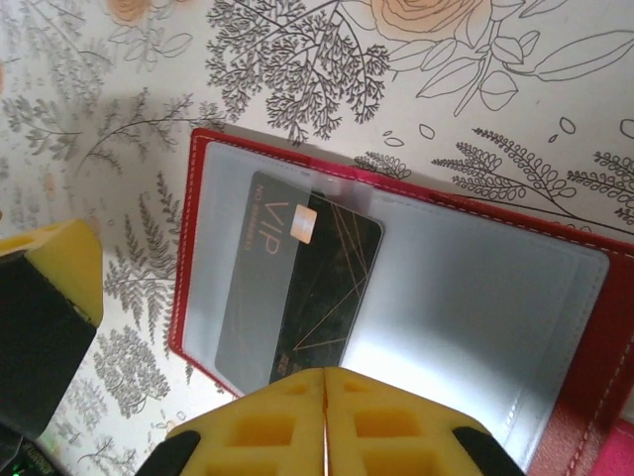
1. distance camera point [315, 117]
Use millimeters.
131
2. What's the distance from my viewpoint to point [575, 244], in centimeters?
9.3
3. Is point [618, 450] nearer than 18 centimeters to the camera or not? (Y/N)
Y
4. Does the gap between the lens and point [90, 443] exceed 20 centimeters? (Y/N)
Y
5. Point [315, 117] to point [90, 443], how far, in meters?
0.268
